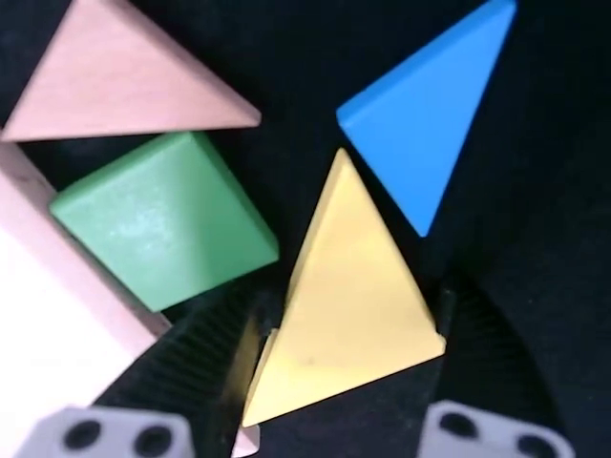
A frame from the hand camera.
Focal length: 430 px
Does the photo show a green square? Yes
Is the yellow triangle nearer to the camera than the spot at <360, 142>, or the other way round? The spot at <360, 142>
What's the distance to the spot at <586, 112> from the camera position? About 3.4 in
